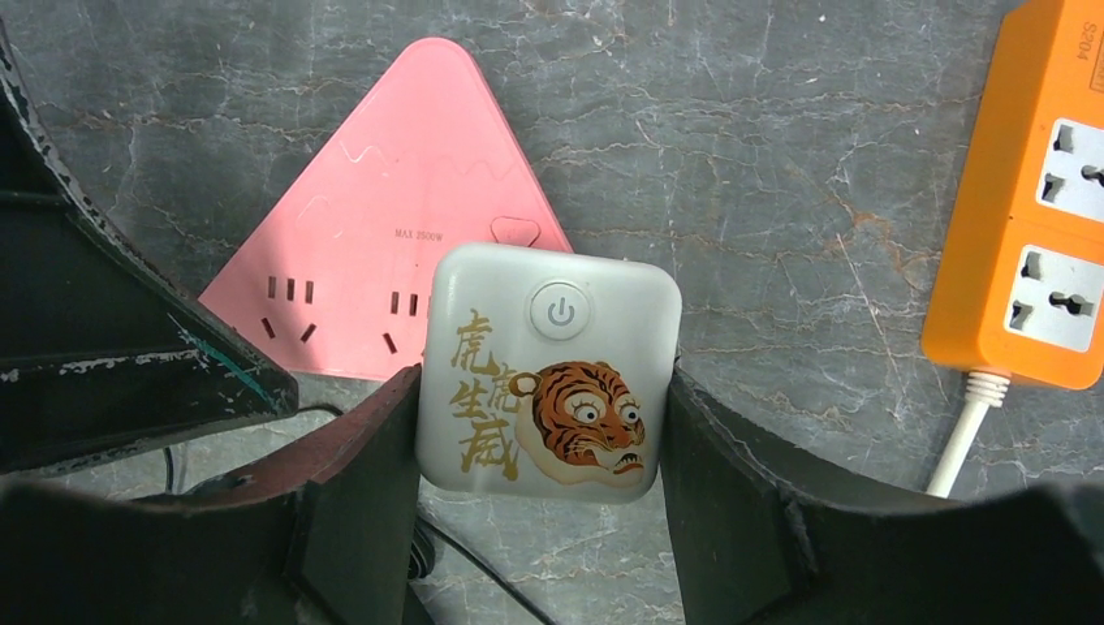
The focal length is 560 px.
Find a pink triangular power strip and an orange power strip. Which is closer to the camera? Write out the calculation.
Pink triangular power strip: at (415, 185), depth ≈ 17.8 cm
Orange power strip: at (1017, 296), depth ≈ 20.6 cm
Depths: 17.8 < 20.6
Closer to the camera: pink triangular power strip
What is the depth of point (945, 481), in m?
0.225
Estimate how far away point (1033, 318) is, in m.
0.206
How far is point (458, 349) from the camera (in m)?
0.121
